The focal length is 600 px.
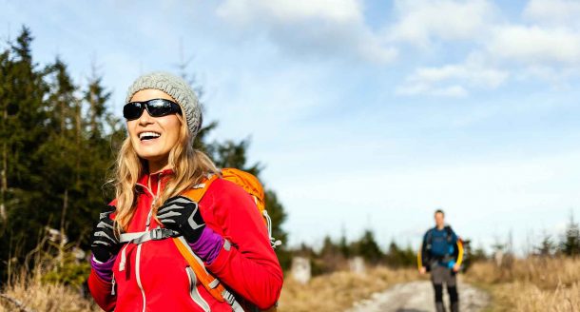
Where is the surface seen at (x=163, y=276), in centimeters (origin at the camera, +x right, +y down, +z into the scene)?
(-44, 42, 208)

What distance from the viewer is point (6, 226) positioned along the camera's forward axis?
996 cm

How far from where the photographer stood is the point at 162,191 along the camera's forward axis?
2.29m

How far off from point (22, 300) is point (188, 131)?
5.29m

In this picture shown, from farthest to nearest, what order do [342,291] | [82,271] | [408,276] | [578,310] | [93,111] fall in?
[408,276]
[342,291]
[93,111]
[82,271]
[578,310]

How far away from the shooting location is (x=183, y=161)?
2.26 meters

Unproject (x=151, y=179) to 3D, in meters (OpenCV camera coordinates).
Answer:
(-0.55, 0.09, 2.39)

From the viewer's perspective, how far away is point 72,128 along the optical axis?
527 inches

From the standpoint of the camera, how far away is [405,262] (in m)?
37.5

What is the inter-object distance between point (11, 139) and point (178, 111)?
38.2 feet

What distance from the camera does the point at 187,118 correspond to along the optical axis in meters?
2.35

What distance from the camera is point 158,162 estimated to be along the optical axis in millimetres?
2371

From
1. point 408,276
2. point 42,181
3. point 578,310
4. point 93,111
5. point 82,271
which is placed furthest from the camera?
point 408,276

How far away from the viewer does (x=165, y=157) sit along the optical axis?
2332 millimetres

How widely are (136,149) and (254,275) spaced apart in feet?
2.23

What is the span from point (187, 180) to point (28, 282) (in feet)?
21.8

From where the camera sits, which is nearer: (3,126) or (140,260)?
(140,260)

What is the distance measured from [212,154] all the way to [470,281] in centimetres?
1124

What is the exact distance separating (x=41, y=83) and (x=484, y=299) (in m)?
12.2

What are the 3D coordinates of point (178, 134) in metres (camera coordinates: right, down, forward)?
(-0.43, -0.08, 2.31)

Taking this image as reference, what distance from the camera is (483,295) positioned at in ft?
52.9

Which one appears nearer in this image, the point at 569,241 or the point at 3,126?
the point at 3,126

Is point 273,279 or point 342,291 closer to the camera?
point 273,279
